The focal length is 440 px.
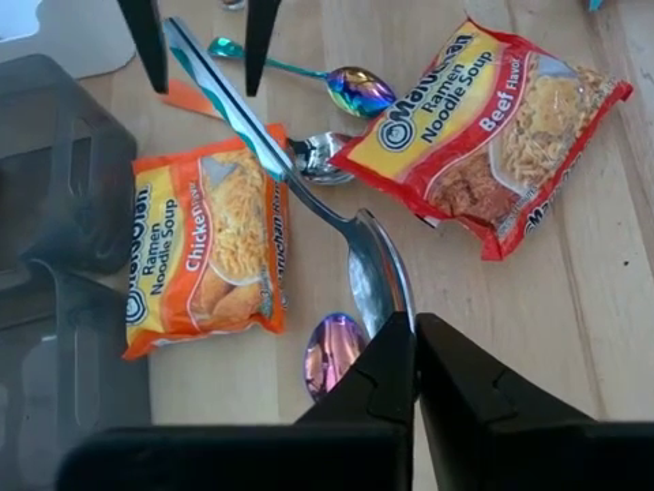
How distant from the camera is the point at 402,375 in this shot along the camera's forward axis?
7.0cm

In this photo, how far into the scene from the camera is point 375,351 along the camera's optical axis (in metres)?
0.082

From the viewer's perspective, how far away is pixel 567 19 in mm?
295

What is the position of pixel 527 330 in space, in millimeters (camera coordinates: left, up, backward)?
(-119, -51, -251)

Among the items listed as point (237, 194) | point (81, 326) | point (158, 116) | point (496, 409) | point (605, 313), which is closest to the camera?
point (496, 409)

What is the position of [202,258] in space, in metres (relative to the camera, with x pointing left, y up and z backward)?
(0.076, -0.008, -0.281)

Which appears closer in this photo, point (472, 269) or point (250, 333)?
point (472, 269)

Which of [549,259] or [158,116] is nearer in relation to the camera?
[549,259]

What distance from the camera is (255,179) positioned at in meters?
0.294

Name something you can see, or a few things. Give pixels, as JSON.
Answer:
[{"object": "silver spoon", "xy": [286, 164]}]

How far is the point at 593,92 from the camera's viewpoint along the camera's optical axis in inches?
9.51

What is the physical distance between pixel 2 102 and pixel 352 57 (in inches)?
12.53

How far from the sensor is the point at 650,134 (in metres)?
0.259

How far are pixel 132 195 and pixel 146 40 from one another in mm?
213

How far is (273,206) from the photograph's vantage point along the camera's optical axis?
29.6 cm

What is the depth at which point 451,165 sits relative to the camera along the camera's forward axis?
0.809ft

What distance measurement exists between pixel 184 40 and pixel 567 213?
0.755ft

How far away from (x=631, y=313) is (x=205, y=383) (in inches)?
10.57
